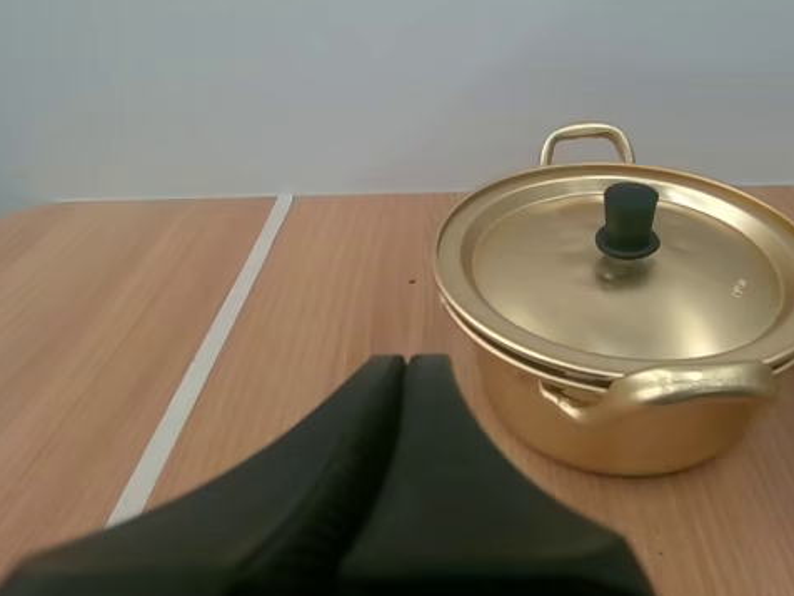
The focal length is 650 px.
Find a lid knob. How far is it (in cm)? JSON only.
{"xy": [626, 237], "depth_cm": 27.9}
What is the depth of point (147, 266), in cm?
41.7
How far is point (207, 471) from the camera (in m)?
0.276
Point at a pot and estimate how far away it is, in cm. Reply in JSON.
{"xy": [636, 303], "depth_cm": 25.8}
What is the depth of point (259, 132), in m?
0.469
